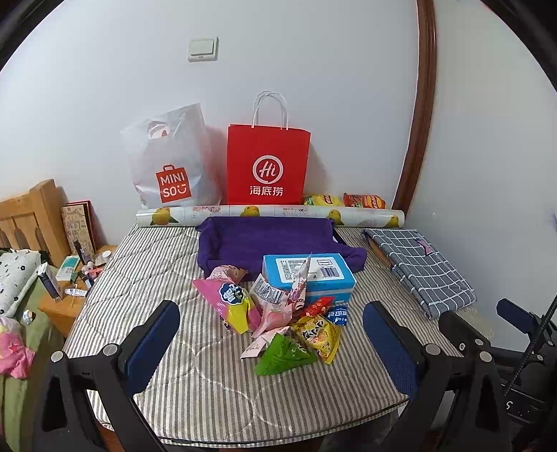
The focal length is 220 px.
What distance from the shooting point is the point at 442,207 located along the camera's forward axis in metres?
0.640

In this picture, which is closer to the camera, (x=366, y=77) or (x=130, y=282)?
(x=130, y=282)

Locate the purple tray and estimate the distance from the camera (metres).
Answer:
[265, 241], 0.550 metres

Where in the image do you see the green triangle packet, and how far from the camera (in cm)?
[284,353], 24.3 cm

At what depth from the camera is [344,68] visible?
571mm

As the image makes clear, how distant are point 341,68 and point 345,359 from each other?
78.4 cm

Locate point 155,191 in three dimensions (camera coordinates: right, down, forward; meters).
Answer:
(-0.340, -0.099, 0.542)

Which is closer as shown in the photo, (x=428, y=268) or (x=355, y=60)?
(x=428, y=268)

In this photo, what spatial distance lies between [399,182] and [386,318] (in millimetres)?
902

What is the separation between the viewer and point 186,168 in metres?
0.529

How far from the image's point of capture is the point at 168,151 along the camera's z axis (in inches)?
19.24

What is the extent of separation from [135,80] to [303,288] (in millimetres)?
751

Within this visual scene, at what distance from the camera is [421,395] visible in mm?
42

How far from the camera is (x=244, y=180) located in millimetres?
609

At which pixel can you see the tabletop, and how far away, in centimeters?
(139, 263), 42.1 centimeters

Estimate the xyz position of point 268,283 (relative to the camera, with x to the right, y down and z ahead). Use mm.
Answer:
(-16, 92, 345)

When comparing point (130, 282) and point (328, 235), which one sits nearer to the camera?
point (130, 282)

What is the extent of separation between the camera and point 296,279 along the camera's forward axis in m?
0.319

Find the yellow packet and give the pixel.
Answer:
(318,335)

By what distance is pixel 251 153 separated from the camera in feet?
1.879

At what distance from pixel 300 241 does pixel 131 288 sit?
41.1 cm
